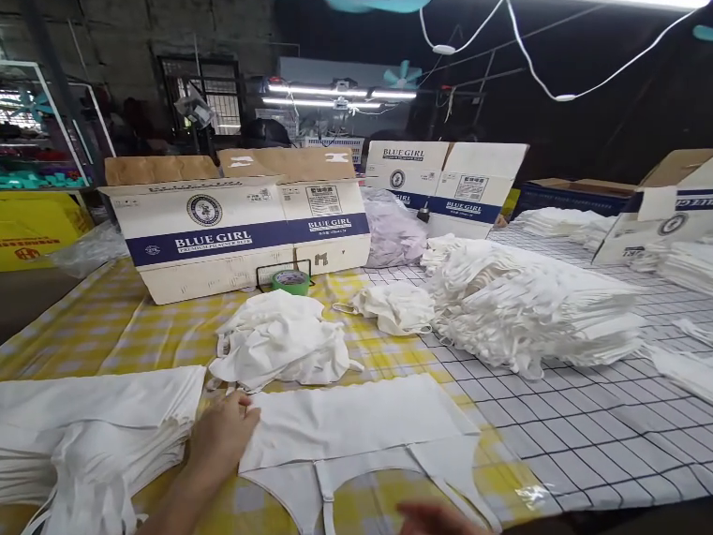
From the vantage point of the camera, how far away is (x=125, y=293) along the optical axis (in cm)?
69.7

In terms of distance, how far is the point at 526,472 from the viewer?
386mm

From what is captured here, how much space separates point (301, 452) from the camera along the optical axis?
1.192ft

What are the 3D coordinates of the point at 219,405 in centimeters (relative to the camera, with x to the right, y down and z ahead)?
(-17.0, 23.0, 34.5)

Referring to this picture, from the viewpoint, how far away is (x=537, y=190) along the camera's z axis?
2505mm

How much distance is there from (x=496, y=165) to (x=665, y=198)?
46.9cm

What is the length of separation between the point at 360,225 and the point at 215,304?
49.8cm

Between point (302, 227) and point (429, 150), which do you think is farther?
point (429, 150)

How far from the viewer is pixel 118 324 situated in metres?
0.589

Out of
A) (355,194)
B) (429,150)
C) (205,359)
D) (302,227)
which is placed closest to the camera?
(205,359)

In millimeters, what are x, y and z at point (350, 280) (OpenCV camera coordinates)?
(-22, 50, 853)

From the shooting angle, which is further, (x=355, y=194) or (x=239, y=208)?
(x=355, y=194)

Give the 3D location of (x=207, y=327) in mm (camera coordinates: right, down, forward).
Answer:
(-320, 172, 598)

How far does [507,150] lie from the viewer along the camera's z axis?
1012 mm

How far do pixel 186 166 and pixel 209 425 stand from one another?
2.285 feet

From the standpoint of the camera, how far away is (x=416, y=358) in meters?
0.567

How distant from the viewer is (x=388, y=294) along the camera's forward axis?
653 millimetres

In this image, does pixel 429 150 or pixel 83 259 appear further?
pixel 429 150

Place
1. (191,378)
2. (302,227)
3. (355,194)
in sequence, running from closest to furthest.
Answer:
(191,378)
(302,227)
(355,194)

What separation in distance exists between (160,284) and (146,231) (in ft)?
0.544

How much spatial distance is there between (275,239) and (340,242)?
193 millimetres

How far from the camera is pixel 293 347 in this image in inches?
19.35

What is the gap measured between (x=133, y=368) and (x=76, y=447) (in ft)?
0.678
